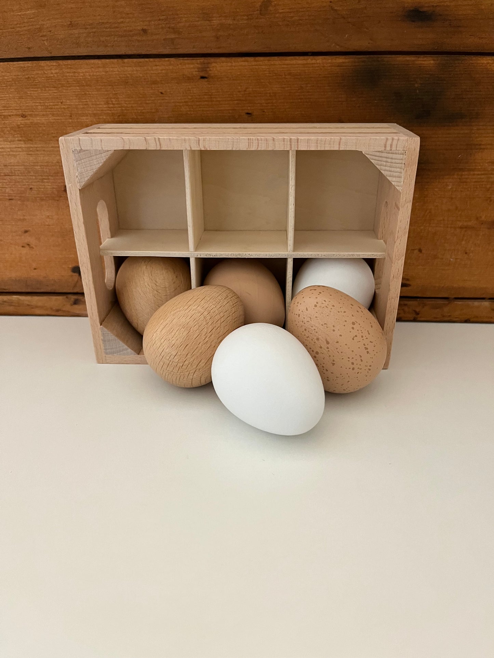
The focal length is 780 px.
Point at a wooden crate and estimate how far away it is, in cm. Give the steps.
Location: (236, 205)
Edges: (73, 218), (413, 189)
Apparent span = √((413 - 73)² + (218 - 189)²) = 341 px
Physical span ≈ 17.8 cm
Depth = focal length · physical span / apparent span = 780 · 17.8 / 341 = 40.7 cm
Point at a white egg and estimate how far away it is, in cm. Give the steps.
Location: (268, 379)
Edges: (224, 338), (315, 423)
Apparent span = √((315 - 224)² + (423 - 338)²) = 125 px
Physical span ≈ 5.3 cm
Depth = focal length · physical span / apparent span = 780 · 5.3 / 125 = 33.1 cm
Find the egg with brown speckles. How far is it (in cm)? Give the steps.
Location: (338, 337)
Edges: (304, 288), (369, 381)
Apparent span = √((369 - 304)² + (381 - 288)²) = 113 px
Physical span ≈ 5.2 cm
Depth = focal length · physical span / apparent span = 780 · 5.2 / 113 = 35.9 cm
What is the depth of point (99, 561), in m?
0.29
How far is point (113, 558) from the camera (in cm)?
29.4
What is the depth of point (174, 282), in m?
0.40
